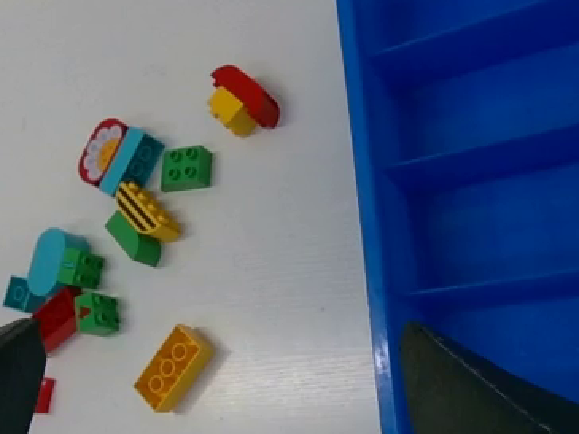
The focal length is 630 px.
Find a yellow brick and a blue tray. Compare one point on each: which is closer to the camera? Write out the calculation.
Yellow brick: at (174, 368), depth ~ 48.1 cm
Blue tray: at (538, 29), depth ~ 39.2 cm
Depths: 39.2 < 48.1
Answer: blue tray
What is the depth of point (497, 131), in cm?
41.8
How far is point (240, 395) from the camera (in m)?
0.473
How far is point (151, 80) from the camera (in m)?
0.589
